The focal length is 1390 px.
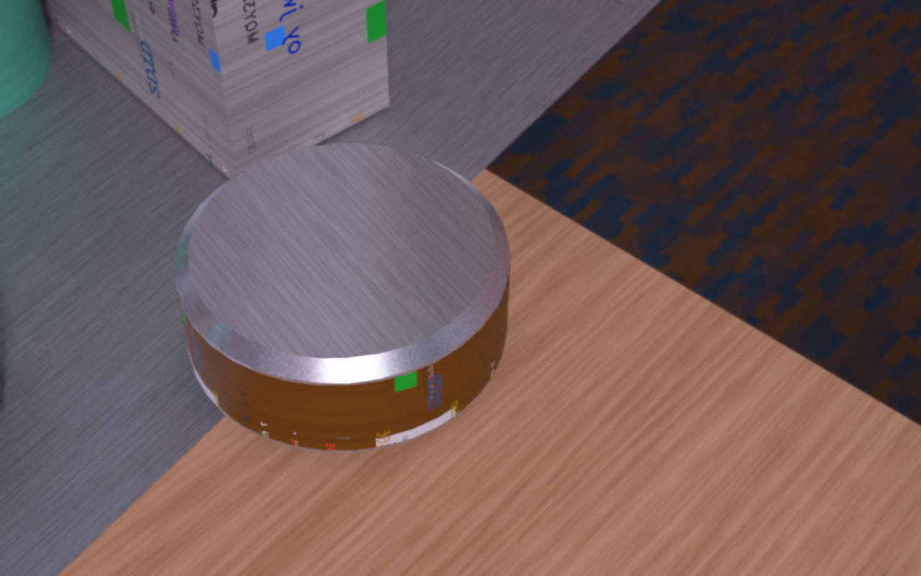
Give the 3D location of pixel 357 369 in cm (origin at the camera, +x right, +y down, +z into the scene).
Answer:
(-2.4, 1.9, 32.4)

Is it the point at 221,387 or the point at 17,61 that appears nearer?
the point at 221,387

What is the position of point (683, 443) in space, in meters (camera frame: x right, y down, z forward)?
(0.056, 0.039, 0.352)

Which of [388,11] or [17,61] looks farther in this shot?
[388,11]

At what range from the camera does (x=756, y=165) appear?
67.22 inches

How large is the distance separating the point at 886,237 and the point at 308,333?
140.1 cm

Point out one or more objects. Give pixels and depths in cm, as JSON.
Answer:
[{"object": "can", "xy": [344, 297], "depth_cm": 33.7}]

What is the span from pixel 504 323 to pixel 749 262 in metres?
1.276

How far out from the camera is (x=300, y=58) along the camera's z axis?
0.402 m

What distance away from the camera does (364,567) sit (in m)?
0.326

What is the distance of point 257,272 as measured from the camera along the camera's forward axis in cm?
34.3

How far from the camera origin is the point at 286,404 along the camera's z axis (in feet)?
1.089

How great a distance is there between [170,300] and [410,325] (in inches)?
3.41

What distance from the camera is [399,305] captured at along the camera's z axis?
0.335 meters

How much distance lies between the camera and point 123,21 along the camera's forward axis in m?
0.422

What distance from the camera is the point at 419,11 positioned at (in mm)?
478

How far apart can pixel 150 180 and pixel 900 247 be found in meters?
1.338

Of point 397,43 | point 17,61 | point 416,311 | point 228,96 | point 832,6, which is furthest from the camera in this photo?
point 832,6
